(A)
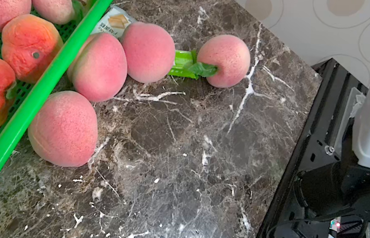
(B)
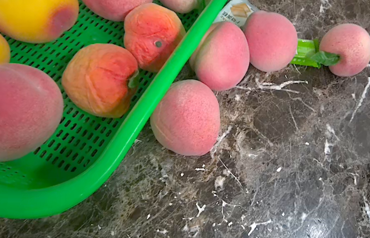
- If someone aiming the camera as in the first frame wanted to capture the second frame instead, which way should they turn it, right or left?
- left
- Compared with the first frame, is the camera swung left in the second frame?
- yes
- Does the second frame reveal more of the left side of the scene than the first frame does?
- yes
